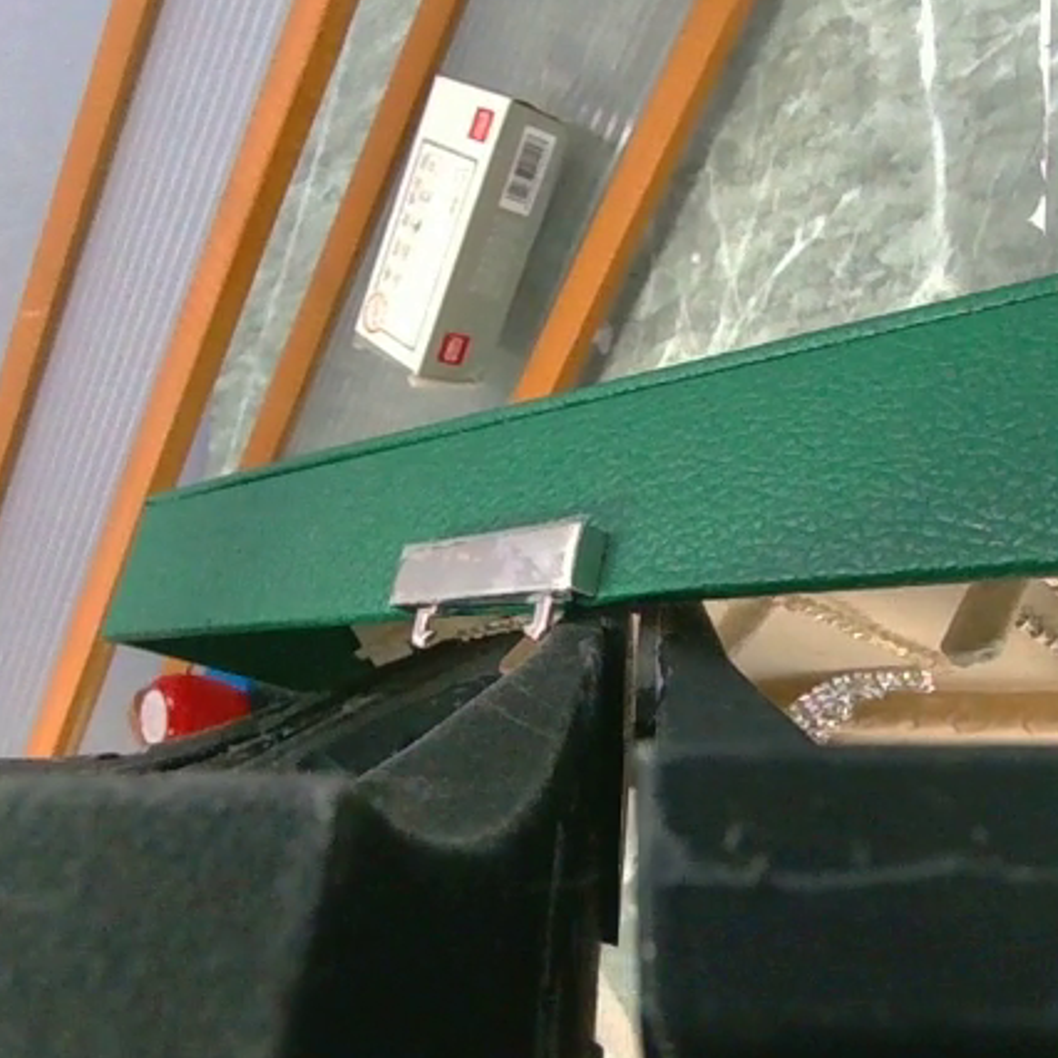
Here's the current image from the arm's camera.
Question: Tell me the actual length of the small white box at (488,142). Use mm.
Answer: approx. 111 millimetres

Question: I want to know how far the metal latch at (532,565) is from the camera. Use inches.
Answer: approx. 5.4 inches

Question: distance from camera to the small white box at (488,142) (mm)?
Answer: approx. 407 millimetres

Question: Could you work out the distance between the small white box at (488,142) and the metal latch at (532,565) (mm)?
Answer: approx. 307 millimetres

